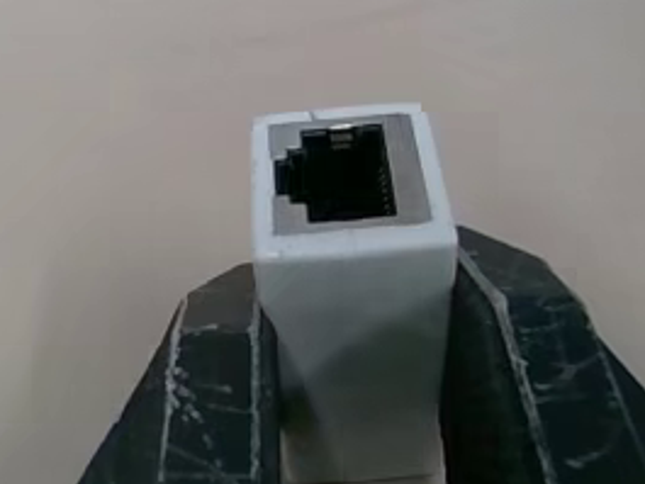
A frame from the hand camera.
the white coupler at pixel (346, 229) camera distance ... 8.2 centimetres
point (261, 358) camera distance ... 7.4 centimetres
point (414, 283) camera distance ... 8.2 centimetres
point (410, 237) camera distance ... 8.0 centimetres
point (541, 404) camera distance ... 6.8 centimetres
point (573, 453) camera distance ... 6.5 centimetres
